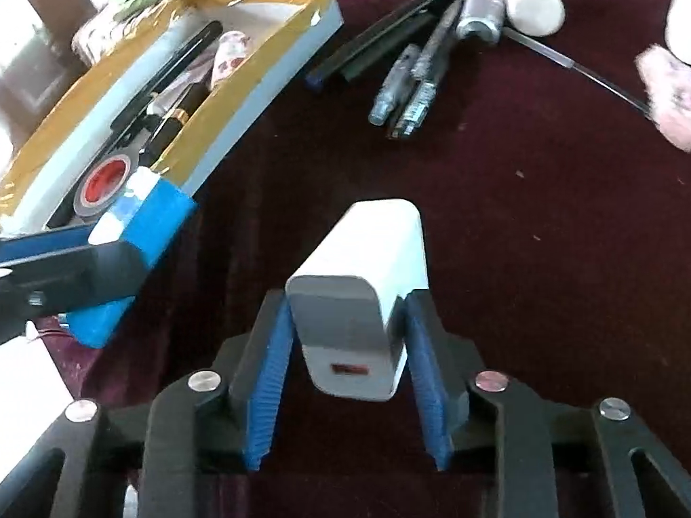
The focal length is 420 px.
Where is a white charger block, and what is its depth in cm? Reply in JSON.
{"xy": [346, 289], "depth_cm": 10.5}
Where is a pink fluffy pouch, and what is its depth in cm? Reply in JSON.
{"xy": [685, 108], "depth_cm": 13.3}
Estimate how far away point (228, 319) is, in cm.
18.1
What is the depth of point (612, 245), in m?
0.146
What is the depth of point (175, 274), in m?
0.206
